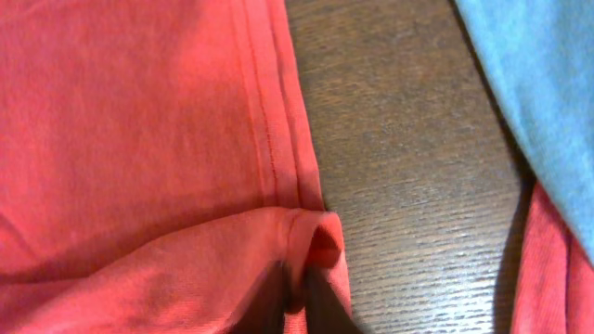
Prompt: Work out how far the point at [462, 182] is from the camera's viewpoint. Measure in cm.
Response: 11.7 cm

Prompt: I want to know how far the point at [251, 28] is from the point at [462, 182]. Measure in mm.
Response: 105 mm

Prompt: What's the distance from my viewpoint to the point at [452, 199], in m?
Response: 0.118 m

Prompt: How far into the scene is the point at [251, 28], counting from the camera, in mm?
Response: 124 mm

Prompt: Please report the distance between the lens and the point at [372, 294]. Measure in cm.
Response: 12.3 cm

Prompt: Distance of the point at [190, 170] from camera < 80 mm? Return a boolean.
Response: false

